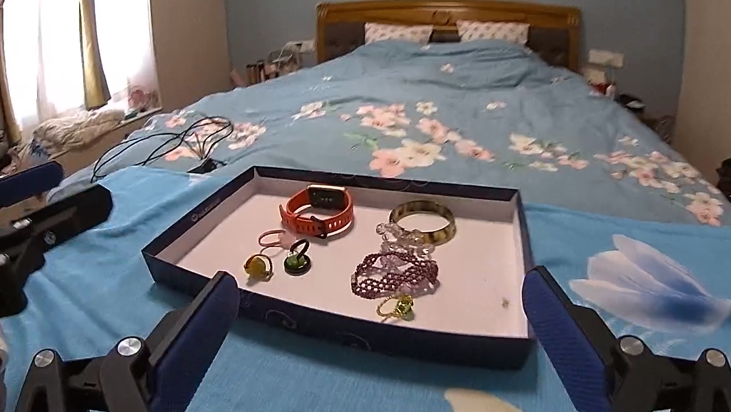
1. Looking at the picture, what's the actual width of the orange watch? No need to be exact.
Around 0.07m.
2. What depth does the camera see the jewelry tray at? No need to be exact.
Around 0.22m.
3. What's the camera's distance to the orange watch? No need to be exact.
Around 0.35m.
